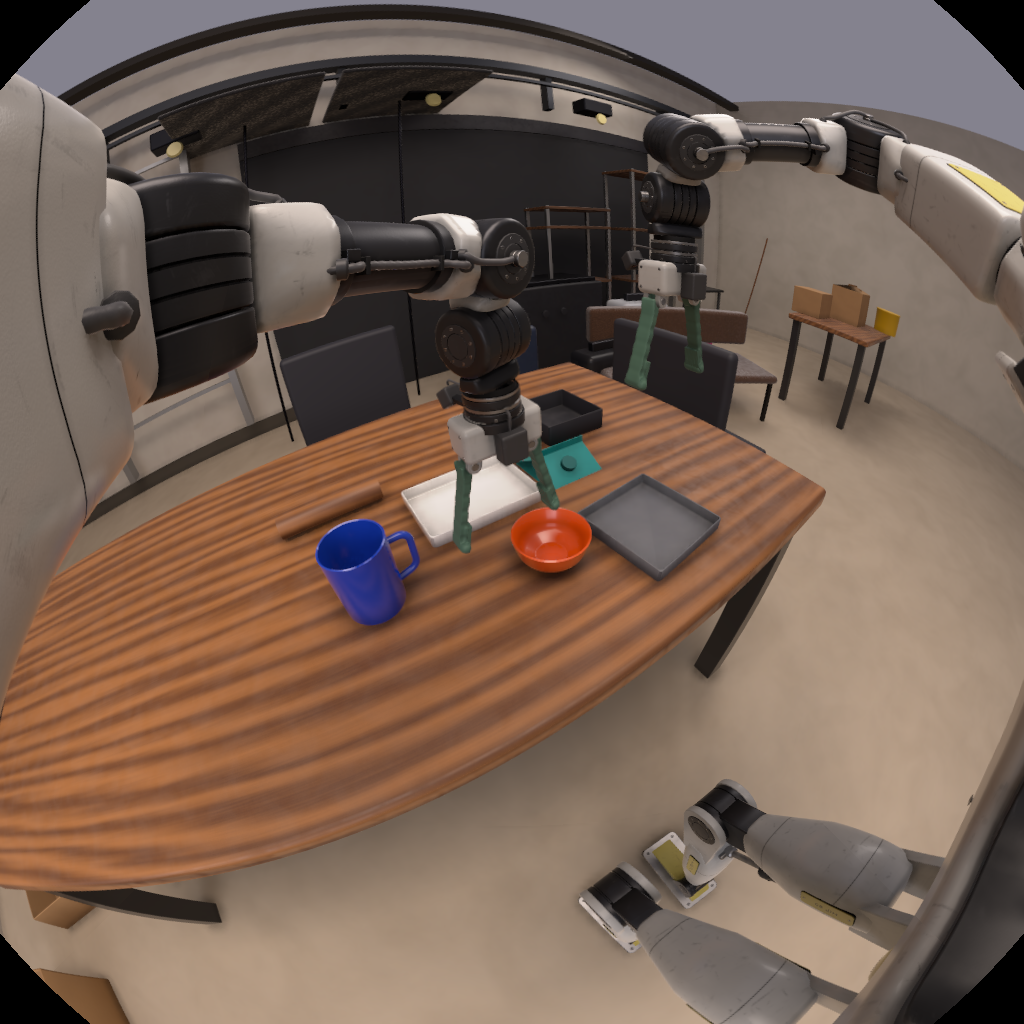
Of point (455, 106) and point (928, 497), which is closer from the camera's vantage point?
point (928, 497)

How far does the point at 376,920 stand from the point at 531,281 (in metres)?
3.62

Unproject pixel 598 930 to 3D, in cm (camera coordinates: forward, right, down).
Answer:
(58.3, 21.5, 104.1)

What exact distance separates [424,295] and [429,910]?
49.90 inches

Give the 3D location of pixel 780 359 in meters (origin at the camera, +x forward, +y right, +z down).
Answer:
(3.662, 3.103, -1.762)

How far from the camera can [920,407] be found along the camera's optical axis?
2803mm

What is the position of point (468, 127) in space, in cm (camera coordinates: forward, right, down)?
(227.7, -37.2, -328.6)

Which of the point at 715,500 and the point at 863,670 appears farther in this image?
the point at 863,670

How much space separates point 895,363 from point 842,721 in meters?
4.91

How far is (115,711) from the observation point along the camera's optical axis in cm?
37.5

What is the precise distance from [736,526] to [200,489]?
325.0 centimetres

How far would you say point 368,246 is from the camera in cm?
19.7

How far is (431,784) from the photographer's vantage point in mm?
359

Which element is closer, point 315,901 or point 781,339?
point 315,901

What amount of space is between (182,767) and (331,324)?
3.25 metres

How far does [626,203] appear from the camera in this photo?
3431 millimetres

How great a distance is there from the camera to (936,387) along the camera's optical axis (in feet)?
8.64

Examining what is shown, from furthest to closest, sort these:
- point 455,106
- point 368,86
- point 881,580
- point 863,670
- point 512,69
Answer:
point 455,106 > point 512,69 > point 368,86 > point 881,580 > point 863,670

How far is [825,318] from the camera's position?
2331 millimetres

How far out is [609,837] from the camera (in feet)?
2.60

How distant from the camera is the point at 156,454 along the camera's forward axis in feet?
8.06

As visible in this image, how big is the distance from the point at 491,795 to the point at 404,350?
333.8 cm

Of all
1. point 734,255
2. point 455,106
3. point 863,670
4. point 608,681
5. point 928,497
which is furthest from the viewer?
point 734,255
